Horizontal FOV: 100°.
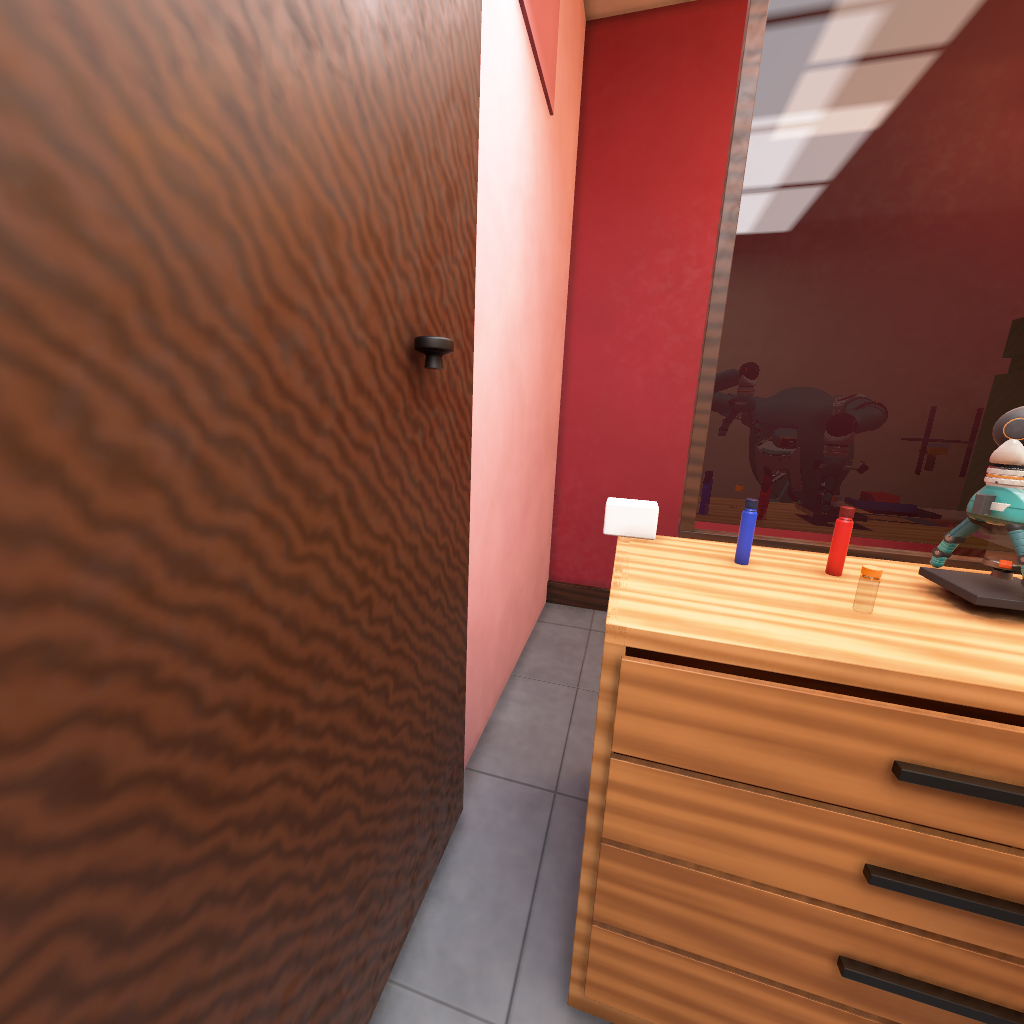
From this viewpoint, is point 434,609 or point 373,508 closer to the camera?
point 373,508

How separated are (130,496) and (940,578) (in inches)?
42.46

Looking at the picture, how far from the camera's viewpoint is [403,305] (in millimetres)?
577

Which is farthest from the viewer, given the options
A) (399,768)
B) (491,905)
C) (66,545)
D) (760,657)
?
(491,905)

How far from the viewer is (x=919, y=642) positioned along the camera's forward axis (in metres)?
0.567

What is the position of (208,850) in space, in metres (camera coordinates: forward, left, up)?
(0.368, 0.261, -0.291)

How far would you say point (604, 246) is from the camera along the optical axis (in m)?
1.950

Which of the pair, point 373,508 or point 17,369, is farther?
point 373,508

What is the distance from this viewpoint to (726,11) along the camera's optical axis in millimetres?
1673

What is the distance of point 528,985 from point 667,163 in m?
2.635

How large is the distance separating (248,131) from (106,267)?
0.575ft

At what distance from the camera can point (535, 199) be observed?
52.46 inches

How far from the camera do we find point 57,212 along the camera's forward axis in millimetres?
234

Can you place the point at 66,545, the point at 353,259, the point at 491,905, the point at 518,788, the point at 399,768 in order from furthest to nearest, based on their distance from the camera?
the point at 518,788
the point at 491,905
the point at 399,768
the point at 353,259
the point at 66,545

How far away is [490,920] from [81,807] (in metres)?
0.891

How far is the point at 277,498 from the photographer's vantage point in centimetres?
40.2

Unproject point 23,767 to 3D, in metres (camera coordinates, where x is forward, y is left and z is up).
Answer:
(0.244, 0.278, -0.145)

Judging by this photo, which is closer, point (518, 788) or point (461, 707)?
point (461, 707)

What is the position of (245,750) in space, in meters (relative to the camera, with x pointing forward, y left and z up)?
(0.395, 0.246, -0.220)

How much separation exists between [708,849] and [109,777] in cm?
68.8

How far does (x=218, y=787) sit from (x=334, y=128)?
0.626 metres

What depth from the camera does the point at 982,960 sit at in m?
0.525

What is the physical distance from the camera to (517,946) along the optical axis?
81.9 centimetres
